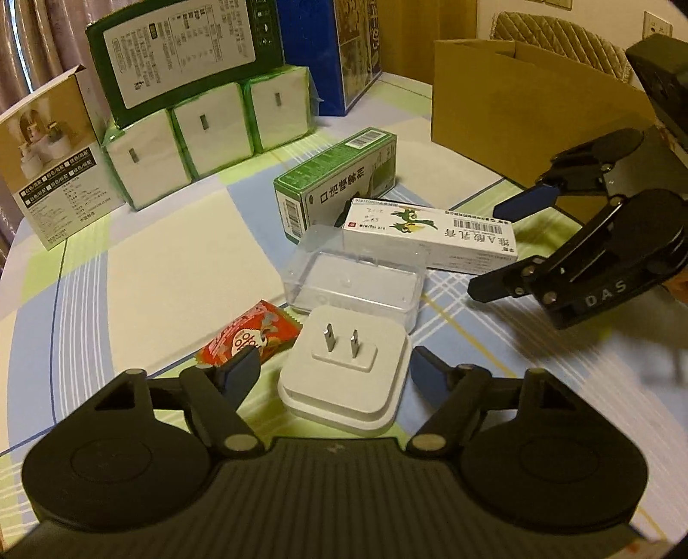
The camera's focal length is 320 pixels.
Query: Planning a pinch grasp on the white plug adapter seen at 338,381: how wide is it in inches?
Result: approximately 2.4 inches
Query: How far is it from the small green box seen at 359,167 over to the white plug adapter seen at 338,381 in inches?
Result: approximately 6.6 inches
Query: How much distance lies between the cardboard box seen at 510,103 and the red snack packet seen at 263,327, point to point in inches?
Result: approximately 11.5 inches
